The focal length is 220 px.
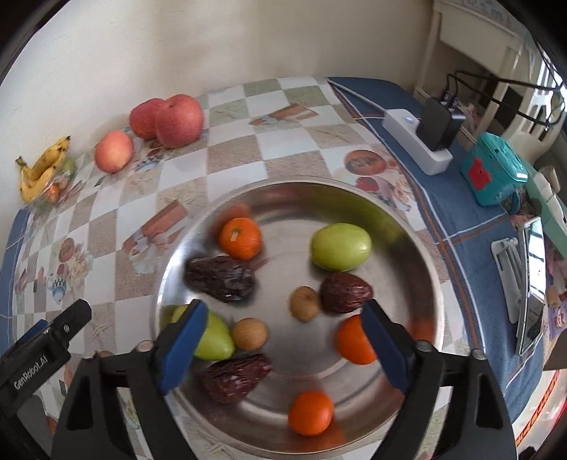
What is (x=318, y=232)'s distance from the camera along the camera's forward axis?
0.166m

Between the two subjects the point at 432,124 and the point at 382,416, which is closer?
the point at 382,416

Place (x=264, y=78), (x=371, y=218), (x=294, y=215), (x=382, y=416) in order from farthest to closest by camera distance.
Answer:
(x=264, y=78)
(x=294, y=215)
(x=371, y=218)
(x=382, y=416)

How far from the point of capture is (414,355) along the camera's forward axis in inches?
2.36

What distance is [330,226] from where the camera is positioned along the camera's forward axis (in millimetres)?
164

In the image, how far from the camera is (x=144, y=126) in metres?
0.254

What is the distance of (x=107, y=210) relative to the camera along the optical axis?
0.724 feet

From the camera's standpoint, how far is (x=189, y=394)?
119mm

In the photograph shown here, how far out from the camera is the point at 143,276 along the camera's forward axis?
18.7 cm

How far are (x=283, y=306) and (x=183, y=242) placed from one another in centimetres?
9.7

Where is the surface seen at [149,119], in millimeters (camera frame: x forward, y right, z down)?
(249, -205, -190)

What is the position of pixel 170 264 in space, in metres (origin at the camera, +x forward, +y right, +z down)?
(0.159, -0.090, 0.017)

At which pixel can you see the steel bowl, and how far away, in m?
(418, 255), 0.151 m

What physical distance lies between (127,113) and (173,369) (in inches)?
18.94

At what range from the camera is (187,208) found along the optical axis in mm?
209

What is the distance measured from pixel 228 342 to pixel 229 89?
0.391 metres

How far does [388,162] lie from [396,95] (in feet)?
0.827

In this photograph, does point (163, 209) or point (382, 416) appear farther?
point (163, 209)
